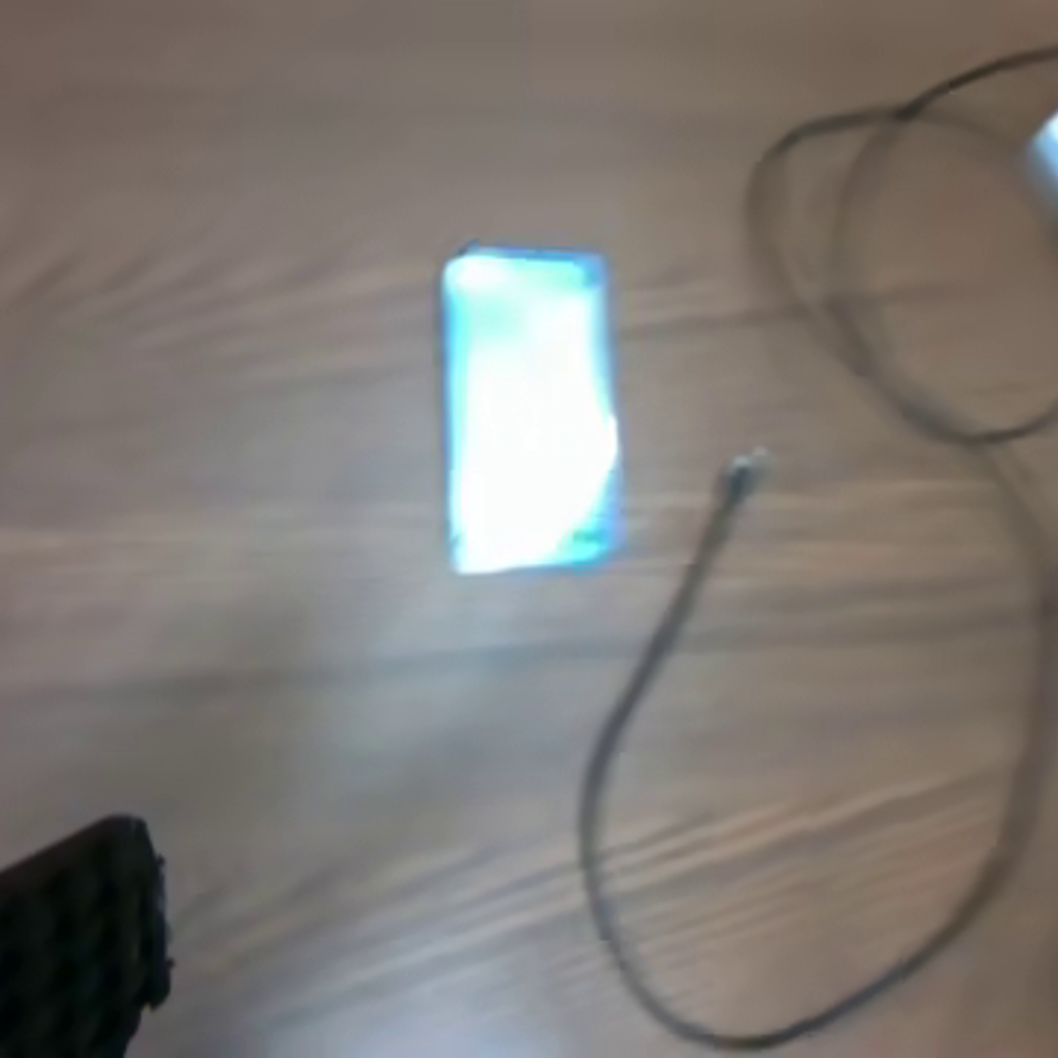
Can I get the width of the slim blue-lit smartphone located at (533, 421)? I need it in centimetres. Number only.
8.1
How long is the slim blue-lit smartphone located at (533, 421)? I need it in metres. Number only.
0.157
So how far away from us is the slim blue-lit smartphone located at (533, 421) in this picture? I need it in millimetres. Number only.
467
